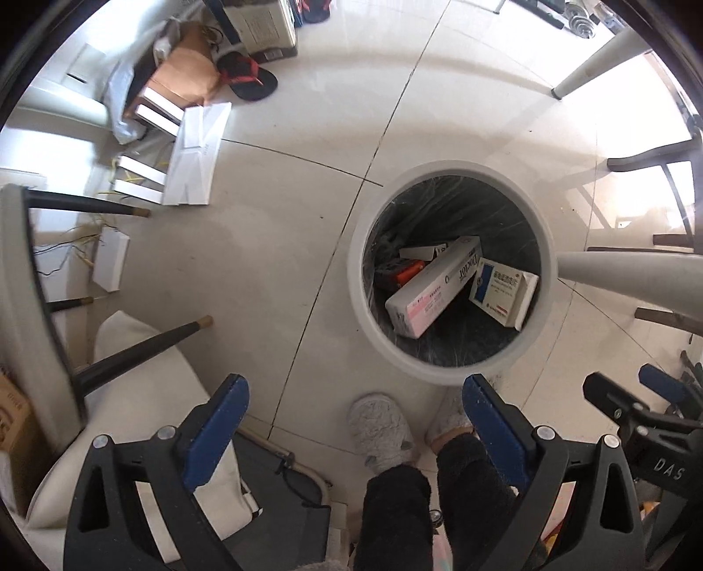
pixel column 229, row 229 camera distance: 516 millimetres
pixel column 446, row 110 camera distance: 475 millimetres
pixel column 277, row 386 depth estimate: 558 millimetres
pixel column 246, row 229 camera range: 515 millimetres
